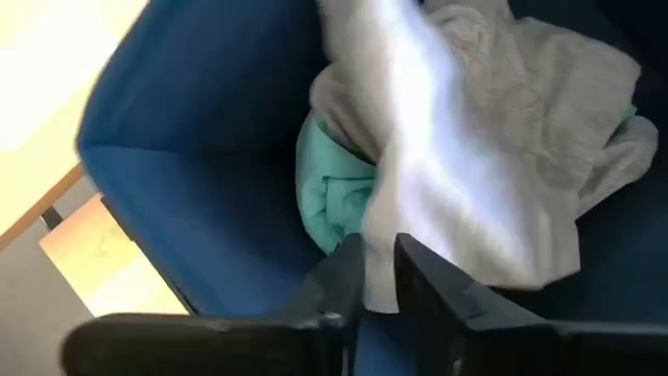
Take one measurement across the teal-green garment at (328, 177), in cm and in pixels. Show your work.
Physical span ≈ 4.4 cm
Endpoints: (299, 210), (352, 153)
Apparent span = √((352 − 299)² + (210 − 153)²) = 78 px
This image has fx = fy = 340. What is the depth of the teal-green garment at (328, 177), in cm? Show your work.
Depth = focal length × physical span ÷ apparent span = 340 × 4.4 ÷ 78 = 19.2 cm
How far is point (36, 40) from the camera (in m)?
0.366
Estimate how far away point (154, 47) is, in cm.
12.7
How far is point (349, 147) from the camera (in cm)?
19.1
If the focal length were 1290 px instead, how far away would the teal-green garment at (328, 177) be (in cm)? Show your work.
Depth = focal length × physical span ÷ apparent span = 1290 × 4.4 ÷ 78 = 72.8 cm
